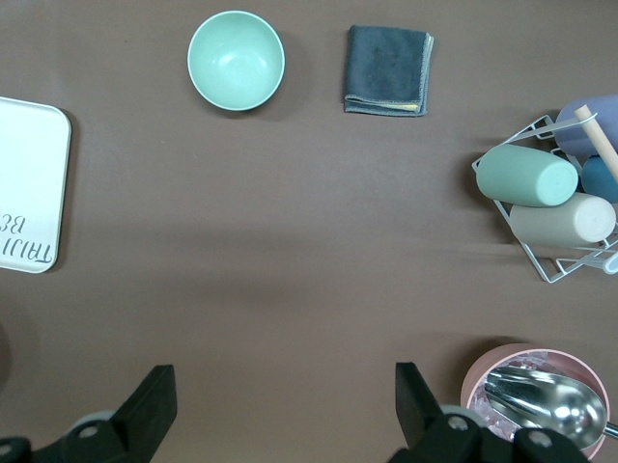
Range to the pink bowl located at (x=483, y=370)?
52.4cm.

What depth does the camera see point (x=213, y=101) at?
52.7cm.

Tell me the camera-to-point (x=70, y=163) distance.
58.6cm.

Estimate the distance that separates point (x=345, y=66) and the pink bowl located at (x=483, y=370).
48.9cm.

